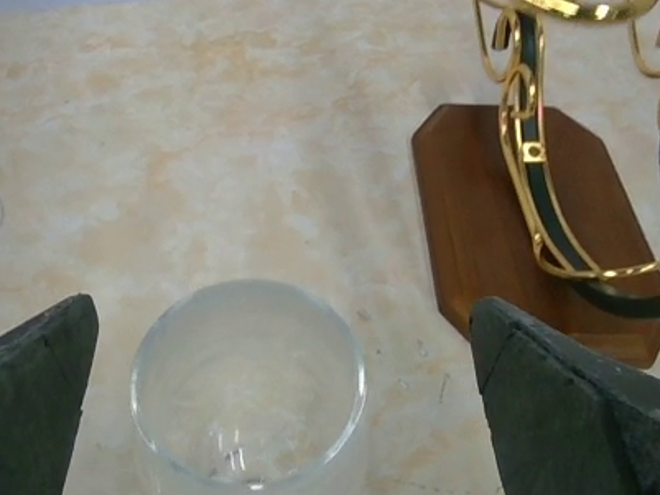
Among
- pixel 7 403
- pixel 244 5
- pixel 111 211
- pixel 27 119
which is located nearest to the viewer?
pixel 7 403

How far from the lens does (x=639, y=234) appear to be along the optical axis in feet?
1.376

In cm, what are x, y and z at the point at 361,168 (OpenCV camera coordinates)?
(2.1, -5.6, 45.4)

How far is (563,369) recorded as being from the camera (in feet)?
0.341

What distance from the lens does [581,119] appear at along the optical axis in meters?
0.505

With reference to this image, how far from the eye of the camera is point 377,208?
0.433 metres

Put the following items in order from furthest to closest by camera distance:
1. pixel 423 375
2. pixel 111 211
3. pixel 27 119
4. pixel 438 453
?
pixel 27 119 > pixel 111 211 > pixel 423 375 > pixel 438 453

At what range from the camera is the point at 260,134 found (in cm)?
46.9

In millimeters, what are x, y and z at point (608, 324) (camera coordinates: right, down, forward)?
(155, 43, 371)

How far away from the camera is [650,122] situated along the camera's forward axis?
508mm

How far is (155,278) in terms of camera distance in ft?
1.258

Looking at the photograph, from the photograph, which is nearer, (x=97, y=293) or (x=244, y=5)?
(x=97, y=293)

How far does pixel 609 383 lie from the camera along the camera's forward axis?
0.096 metres

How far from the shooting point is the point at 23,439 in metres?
0.106

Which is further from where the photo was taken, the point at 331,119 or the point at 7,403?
the point at 331,119

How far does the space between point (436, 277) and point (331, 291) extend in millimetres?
64

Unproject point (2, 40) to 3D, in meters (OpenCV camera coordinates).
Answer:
(-0.277, -0.176, 0.518)

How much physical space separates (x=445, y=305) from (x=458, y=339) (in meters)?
0.021

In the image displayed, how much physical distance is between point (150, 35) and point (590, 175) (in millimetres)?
365

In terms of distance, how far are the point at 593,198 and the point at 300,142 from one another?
7.91 inches

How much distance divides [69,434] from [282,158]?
13.45 inches

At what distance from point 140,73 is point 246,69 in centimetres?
8.5
